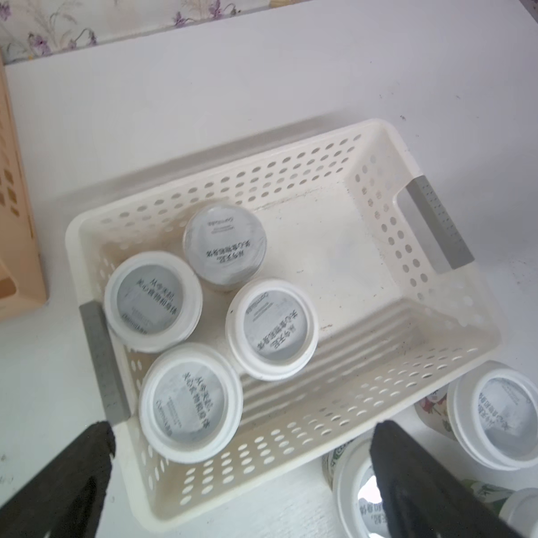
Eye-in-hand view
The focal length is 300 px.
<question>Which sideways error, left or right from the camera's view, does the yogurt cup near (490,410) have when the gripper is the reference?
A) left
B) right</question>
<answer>B)</answer>
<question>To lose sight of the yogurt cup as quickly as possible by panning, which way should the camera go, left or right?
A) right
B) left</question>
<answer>B)</answer>
